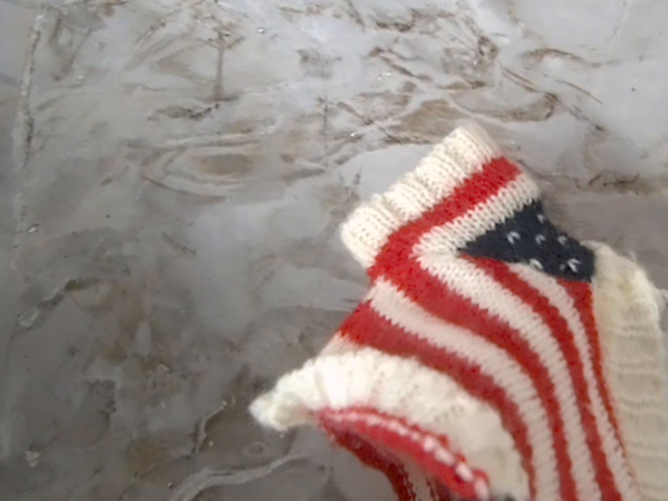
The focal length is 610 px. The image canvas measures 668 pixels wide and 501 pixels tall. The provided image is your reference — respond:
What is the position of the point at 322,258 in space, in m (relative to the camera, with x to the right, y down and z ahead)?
(-0.002, 0.002, 0.253)

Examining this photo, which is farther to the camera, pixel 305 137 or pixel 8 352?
pixel 8 352

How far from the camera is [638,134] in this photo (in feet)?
0.71

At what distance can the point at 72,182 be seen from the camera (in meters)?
0.30

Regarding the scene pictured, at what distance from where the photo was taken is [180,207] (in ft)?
0.92

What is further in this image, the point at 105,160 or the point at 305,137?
the point at 105,160

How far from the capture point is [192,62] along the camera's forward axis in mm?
295

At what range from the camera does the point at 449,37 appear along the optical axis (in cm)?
25.2

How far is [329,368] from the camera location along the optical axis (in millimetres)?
134

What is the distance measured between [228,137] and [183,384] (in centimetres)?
9.6

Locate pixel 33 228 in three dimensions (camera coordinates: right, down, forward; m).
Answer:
(-0.124, -0.011, 0.304)

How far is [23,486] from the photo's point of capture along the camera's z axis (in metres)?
0.28

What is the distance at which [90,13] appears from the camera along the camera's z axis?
1.057 ft

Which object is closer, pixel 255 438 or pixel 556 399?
pixel 556 399

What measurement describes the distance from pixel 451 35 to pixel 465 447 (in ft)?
0.61

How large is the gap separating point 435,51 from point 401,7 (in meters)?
0.03

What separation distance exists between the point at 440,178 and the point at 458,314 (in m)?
0.04
